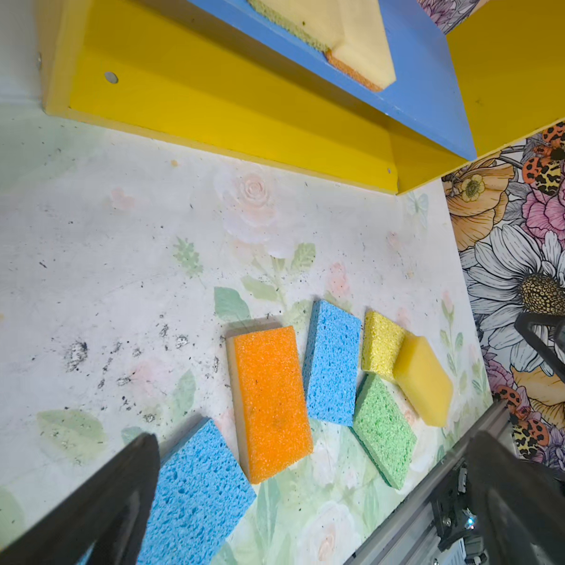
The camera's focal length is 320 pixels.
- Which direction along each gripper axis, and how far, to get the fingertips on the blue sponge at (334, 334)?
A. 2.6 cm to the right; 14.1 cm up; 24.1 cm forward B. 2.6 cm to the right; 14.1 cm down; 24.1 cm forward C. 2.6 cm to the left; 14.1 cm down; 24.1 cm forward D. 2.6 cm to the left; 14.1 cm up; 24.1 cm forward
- B
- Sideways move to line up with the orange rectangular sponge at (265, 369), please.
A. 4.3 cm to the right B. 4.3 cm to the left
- B
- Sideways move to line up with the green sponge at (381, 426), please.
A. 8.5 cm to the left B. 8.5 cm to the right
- B
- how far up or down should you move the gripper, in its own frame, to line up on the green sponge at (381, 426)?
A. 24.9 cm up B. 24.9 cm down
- B
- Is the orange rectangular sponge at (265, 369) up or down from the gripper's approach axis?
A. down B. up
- A
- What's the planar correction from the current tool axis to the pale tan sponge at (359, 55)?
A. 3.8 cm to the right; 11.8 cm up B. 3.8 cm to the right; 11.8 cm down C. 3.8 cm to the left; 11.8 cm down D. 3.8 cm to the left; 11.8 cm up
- A
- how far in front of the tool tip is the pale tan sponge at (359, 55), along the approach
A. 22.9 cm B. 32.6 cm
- A
